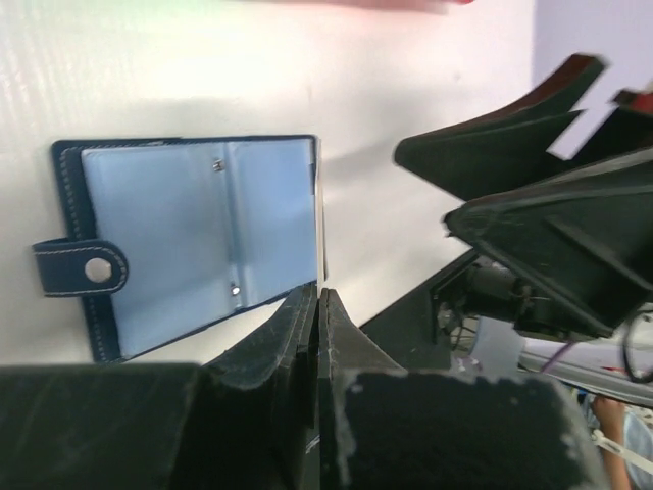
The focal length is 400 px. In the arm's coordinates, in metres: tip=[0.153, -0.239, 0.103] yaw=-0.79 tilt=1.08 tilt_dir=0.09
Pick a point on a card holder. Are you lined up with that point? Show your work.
Card holder: at (207, 218)
Where the gripper would land if lowered vertically: (192, 262)
Offset right in the picture ~ 0.010 m
Offset up in the picture ~ 0.023 m
Picture right, in the arm's axes = (cos(yaw), sin(yaw)) = (cos(-0.79), sin(-0.79)) = (0.704, -0.710)
Picture up, in the arm's axes = (-sin(yaw), cos(yaw)) = (0.710, 0.704)
Move = offset right * picture right + offset up * picture up = 0.010 * (0.704, -0.710) + 0.023 * (0.710, 0.704) = (0.023, 0.009) m
New position = tip + move = (0.153, -0.239) + (0.023, 0.009) = (0.176, -0.230) m
Length of the move = sqrt(0.023**2 + 0.009**2) = 0.025 m
Lined up (within 0.02 m)? 0.025 >= 0.02, so no
